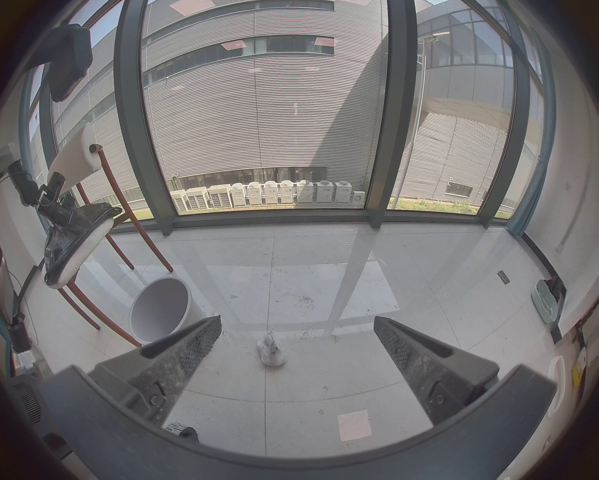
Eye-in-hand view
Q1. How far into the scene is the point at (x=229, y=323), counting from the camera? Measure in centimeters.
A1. 56.8 centimeters

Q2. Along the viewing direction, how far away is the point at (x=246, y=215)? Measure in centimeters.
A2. 104.4 centimeters

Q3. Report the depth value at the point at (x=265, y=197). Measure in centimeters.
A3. 104.1 centimeters

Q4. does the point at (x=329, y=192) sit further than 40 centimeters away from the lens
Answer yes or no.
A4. Yes

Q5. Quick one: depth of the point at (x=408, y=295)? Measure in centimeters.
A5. 64.8 centimeters

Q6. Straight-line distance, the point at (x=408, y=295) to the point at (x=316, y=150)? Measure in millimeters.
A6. 907 millimeters

